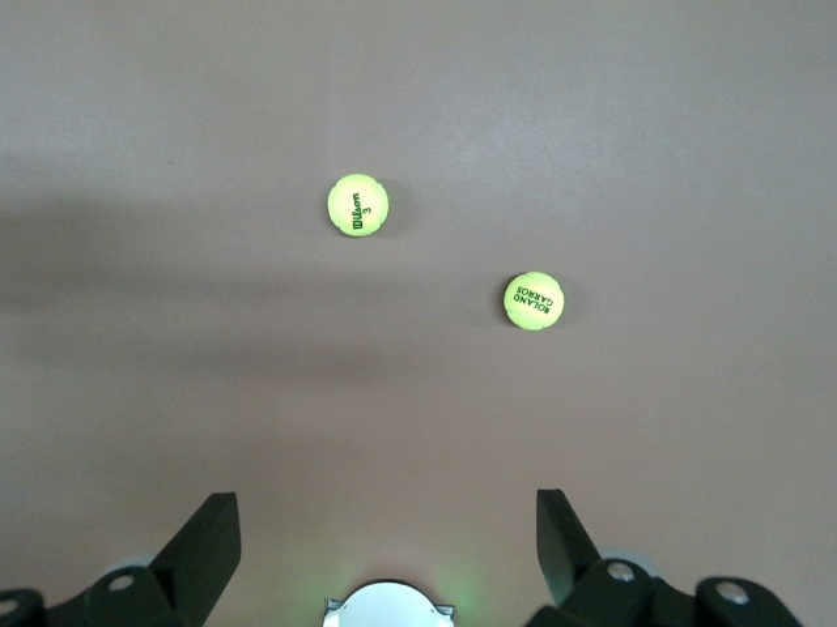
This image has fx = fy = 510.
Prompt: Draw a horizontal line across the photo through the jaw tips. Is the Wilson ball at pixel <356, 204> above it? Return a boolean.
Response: True

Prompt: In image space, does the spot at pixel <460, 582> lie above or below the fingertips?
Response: Below

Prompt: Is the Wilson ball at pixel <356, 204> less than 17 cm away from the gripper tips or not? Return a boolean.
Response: False

